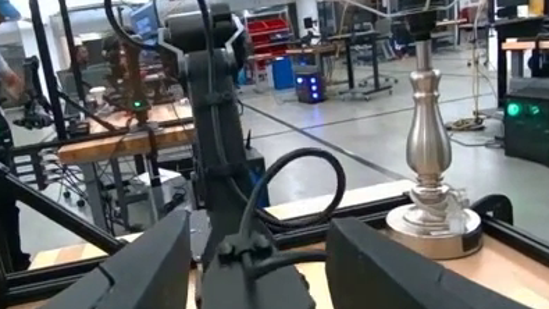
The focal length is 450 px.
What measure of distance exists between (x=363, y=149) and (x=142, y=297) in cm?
413.2

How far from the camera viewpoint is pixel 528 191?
9.827ft

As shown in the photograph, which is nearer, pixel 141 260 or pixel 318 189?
pixel 141 260

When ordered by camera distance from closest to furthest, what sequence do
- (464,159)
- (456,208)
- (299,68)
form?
(456,208), (464,159), (299,68)

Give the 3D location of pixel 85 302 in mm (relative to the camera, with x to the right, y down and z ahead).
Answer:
(-26, 21, 60)

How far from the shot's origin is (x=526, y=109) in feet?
11.317

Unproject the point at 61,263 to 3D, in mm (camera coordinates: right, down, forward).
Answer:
(-346, 178, 698)

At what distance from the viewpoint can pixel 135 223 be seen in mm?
2785

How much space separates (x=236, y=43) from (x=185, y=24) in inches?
2.20

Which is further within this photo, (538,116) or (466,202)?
(538,116)

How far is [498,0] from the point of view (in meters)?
4.046

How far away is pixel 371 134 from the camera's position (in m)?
4.623

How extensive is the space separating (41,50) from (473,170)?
2979mm

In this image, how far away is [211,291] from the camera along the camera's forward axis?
0.873 ft

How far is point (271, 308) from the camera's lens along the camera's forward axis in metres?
0.256

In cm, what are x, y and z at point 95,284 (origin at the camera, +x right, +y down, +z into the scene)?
(-2.7, 2.0, 6.6)

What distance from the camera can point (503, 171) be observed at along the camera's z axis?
3.363m

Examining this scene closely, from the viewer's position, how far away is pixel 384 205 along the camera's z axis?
0.797 m

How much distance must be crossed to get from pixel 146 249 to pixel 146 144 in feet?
6.073

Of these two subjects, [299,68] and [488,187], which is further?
[299,68]

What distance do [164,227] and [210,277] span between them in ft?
0.631

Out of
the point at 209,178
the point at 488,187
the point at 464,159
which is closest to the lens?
the point at 209,178

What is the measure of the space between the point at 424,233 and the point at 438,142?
12.6cm
